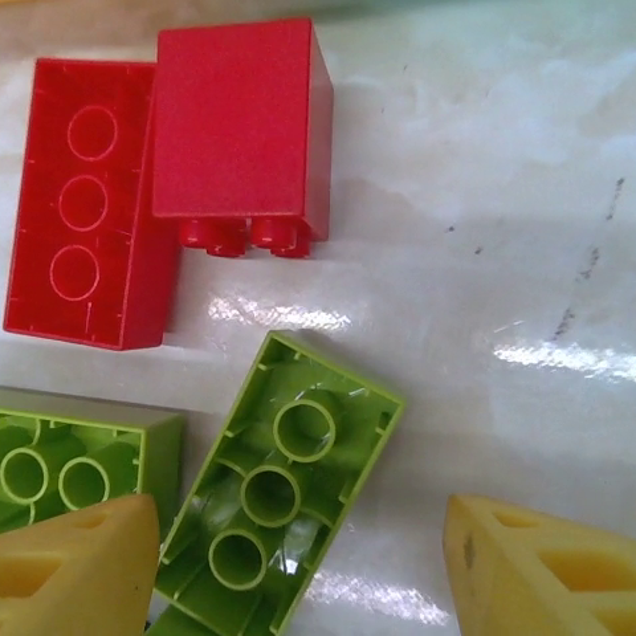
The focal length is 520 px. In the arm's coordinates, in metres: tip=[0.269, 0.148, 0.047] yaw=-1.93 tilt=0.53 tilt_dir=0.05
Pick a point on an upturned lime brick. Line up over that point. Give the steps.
Upturned lime brick: pixel (285, 504)
Spot straight below the gripper: (324, 486)
Offset right in the image: about -0.009 m
Offset up in the image: about -0.004 m
Image right, in the arm's axes = (cos(yaw), sin(yaw)) = (cos(-1.93), sin(-1.93)) = (-0.352, -0.936)
Image up, in the arm's axes = (-sin(yaw), cos(yaw)) = (0.936, -0.352)
Move = offset right * image right + offset up * image up = -0.009 * (-0.352, -0.936) + (-0.004) * (0.936, -0.352) = (-0.001, 0.010) m
Target = tip + move = (0.269, 0.148) + (-0.001, 0.010) = (0.268, 0.158) m
Length of the move = sqrt((-0.001)^2 + 0.010^2) = 0.010 m
Already lined up (within 0.02 m)? 0.010 < 0.02, so yes
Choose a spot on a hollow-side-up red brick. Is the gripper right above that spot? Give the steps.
Hollow-side-up red brick: pixel (86, 206)
Spot straight below the gripper: (324, 486)
Offset right in the image: about -0.054 m
Offset up in the image: about 0.063 m
Image right, in the arm's axes = (cos(yaw), sin(yaw)) = (cos(-1.93), sin(-1.93)) = (-0.352, -0.936)
Image up, in the arm's axes = (-sin(yaw), cos(yaw)) = (0.936, -0.352)
Move = offset right * image right + offset up * image up = -0.054 * (-0.352, -0.936) + 0.063 * (0.936, -0.352) = (0.078, 0.028) m
Target = tip + move = (0.269, 0.148) + (0.078, 0.028) = (0.347, 0.176) m
Length of the move = sqrt(0.078^2 + 0.028^2) = 0.083 m
Lined up (within 0.02 m)? 0.083 >= 0.02, so no
